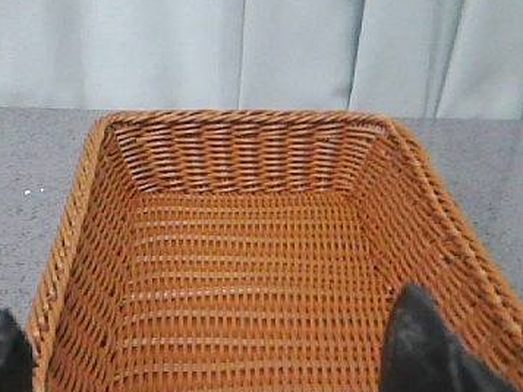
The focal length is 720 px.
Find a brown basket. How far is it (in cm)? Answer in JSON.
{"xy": [264, 284], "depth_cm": 46.7}
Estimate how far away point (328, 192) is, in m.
0.577
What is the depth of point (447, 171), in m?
0.651
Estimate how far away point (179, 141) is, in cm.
56.1
